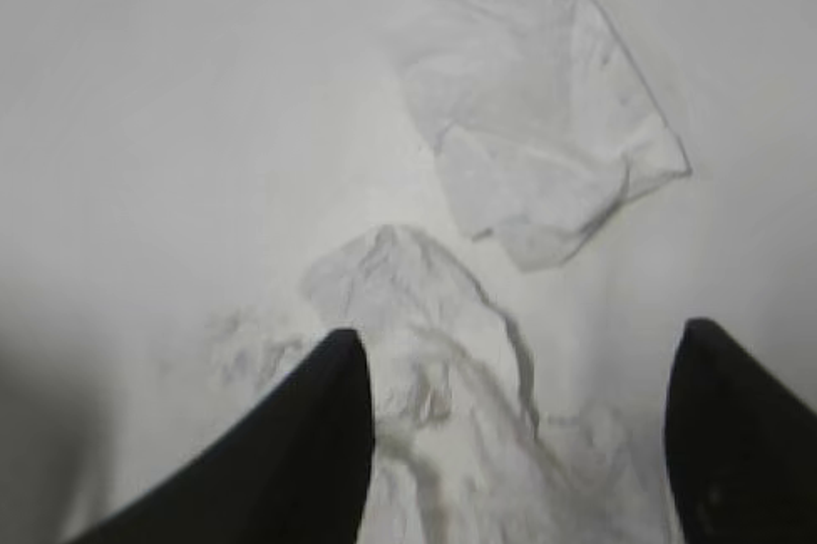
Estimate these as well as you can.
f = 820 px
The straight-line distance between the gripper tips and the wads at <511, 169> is 14.3 cm.
